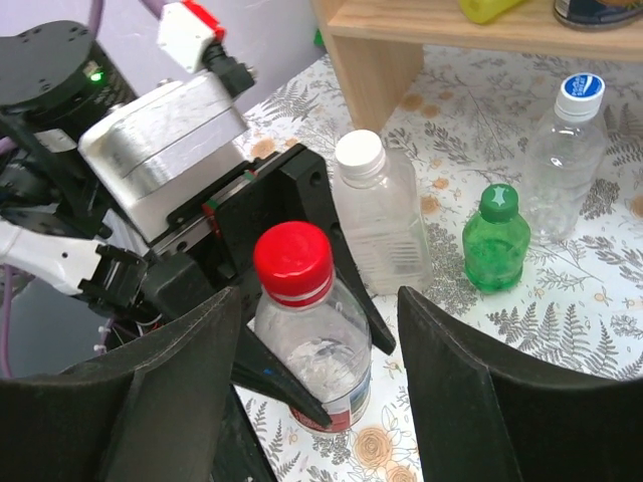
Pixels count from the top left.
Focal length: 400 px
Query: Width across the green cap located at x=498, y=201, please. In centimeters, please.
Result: 2.9
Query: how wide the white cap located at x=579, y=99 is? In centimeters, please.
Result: 3.1
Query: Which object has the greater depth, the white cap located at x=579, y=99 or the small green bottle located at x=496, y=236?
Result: small green bottle
